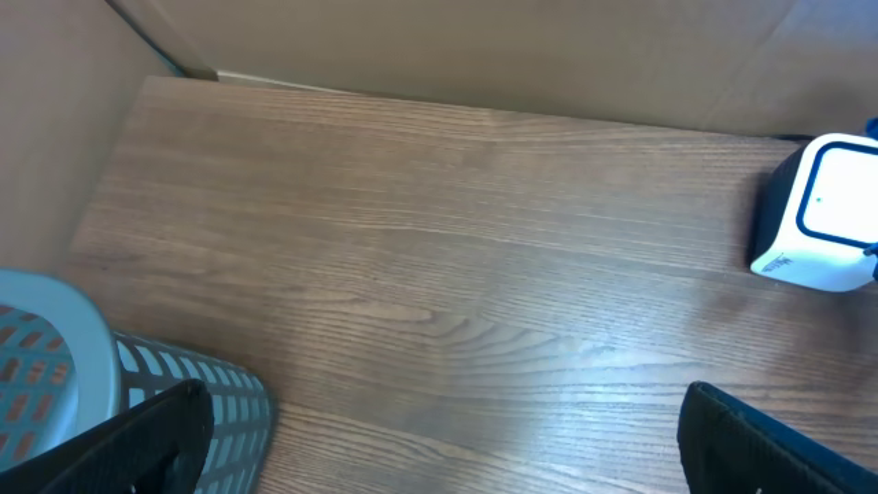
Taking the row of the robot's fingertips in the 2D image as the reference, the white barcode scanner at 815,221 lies above it.
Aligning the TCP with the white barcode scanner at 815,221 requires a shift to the right.
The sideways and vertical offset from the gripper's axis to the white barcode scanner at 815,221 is 33.1cm right and 7.7cm down.
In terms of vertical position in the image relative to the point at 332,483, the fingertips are further up.
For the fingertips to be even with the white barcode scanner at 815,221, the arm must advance 29.0cm.
